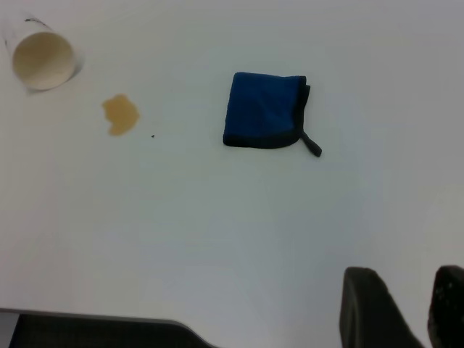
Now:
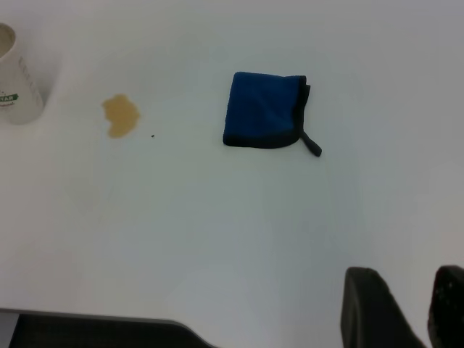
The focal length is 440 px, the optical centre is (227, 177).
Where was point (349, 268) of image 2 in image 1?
[347, 268]
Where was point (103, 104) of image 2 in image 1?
[103, 104]
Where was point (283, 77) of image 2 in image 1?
[283, 77]
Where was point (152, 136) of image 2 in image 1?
[152, 136]
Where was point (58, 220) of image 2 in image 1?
[58, 219]
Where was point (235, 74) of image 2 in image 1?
[235, 74]
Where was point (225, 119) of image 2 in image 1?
[225, 119]
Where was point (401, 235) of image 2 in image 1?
[401, 236]
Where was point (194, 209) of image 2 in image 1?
[194, 209]
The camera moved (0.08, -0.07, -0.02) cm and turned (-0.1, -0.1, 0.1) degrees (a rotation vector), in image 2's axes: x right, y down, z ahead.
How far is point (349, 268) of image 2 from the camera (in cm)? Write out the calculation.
Match in image 1: (347, 268)
Lens distortion: small
With the camera's turn undone = (347, 268) rotated by (0.1, 0.1, -0.1) degrees = (348, 267)
Shift in x = 348 - 349 = -1 px, too small to triangulate
Depth: about 48.4 cm
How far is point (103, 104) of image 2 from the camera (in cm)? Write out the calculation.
Match in image 1: (103, 104)
Lens distortion: small
With the camera's turn undone = (103, 104) rotated by (0.1, 0.1, -0.1) degrees = (104, 103)
Shift in x = 104 - 103 = 1 px, too small to triangulate
Depth: about 62.7 cm
